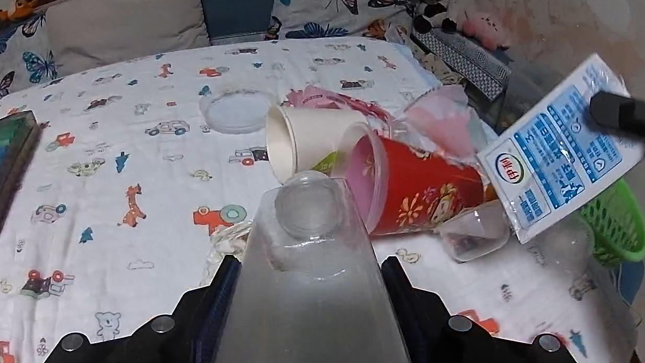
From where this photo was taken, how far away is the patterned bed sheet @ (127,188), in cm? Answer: 27.9 cm
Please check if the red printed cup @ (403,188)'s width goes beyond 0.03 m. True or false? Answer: True
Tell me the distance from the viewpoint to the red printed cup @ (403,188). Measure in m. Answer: 0.209 m
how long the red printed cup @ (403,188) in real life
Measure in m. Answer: 0.105 m
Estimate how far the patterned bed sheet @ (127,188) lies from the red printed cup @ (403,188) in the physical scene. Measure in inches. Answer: 9.8 in
